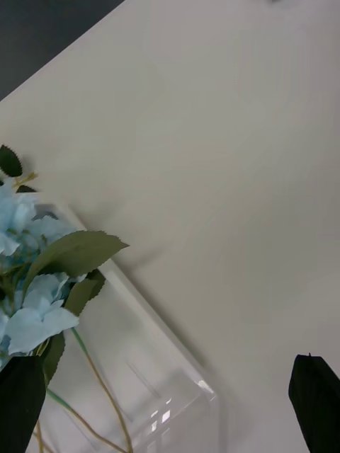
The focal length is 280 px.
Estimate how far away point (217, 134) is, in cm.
39.9
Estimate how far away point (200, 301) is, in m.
0.39
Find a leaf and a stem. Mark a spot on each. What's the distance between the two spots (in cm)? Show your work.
Leaf: pixel (10, 163), depth ≈ 37.0 cm
Stem: pixel (130, 449), depth ≈ 37.4 cm
Difference across the image ≈ 42.1 cm
Depth difference = 37.4 - 37.0 = 0.4 cm
Straight-line distance = sqrt(difference across the image^2 + depth difference^2) = sqrt(42.1^2 + 0.4^2) = 42.1 cm
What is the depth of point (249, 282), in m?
0.39
